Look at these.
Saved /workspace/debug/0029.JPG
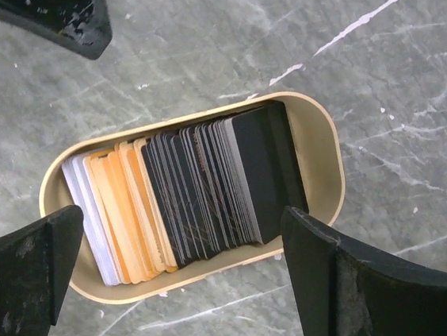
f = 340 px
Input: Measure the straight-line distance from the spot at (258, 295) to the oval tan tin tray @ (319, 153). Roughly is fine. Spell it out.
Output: one hundred twenty-three millimetres
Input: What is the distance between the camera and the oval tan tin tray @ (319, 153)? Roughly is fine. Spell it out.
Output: two hundred fifty millimetres
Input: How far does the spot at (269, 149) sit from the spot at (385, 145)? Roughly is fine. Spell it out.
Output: one hundred twenty-one millimetres
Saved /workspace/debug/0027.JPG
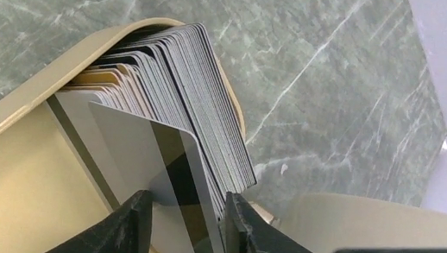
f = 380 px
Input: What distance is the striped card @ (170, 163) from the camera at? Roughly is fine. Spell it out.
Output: one hundred thirty millimetres
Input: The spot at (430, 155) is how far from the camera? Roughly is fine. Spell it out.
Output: five hundred seventy-one millimetres
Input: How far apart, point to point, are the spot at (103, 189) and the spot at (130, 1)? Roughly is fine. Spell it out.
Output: ninety-eight millimetres
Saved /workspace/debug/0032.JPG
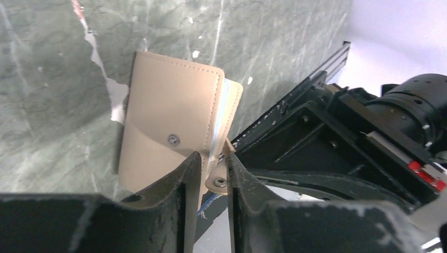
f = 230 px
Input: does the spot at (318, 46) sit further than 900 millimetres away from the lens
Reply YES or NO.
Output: NO
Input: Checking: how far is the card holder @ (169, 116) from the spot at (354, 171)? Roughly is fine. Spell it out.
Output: one hundred thirty-three millimetres
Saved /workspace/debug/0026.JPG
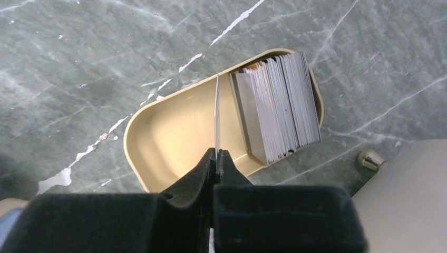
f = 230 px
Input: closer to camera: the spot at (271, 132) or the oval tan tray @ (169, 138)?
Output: the spot at (271, 132)
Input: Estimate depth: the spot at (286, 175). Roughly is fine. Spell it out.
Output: two hundred eighty millimetres
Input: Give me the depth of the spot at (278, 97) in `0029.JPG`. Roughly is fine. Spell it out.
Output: two hundred thirty millimetres
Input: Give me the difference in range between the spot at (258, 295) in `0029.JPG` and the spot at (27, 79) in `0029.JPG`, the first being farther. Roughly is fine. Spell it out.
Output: sixty-four millimetres
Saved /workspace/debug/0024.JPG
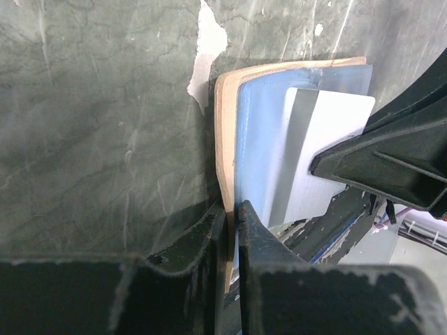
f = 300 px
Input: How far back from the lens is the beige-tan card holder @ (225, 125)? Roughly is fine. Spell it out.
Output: one hundred twenty-seven millimetres
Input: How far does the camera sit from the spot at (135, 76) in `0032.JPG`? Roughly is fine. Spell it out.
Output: one hundred sixty-four millimetres
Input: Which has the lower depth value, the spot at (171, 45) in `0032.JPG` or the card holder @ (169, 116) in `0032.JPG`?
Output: the card holder @ (169, 116) in `0032.JPG`
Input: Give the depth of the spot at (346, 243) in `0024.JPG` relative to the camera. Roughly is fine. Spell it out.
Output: three hundred forty-two millimetres
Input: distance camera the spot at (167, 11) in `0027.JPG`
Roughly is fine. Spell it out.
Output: two hundred fourteen millimetres
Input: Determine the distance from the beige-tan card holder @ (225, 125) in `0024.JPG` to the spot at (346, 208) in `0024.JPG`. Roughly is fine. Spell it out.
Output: two hundred thirty-one millimetres
